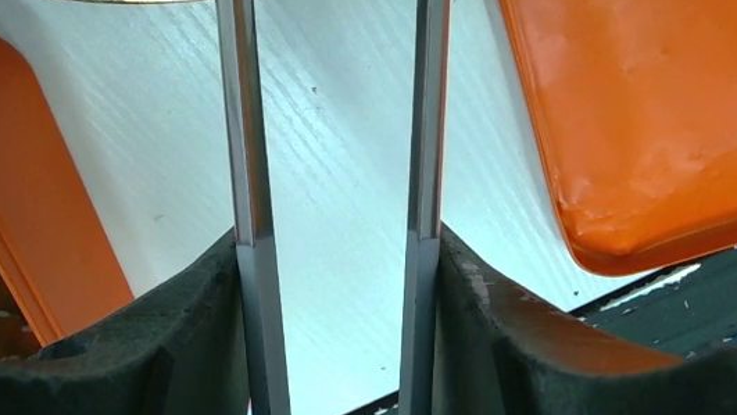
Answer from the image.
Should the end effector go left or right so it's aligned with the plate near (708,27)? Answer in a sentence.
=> With the gripper as reference, the plate near (708,27) sits to the right.
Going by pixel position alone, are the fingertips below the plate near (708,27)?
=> Yes.
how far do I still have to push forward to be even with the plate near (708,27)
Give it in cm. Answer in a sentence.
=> In the pointing direction, the distance still to close between the jaws and the plate near (708,27) is 8.4 cm.
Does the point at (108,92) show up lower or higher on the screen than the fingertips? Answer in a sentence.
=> The point at (108,92) is higher in the camera image.
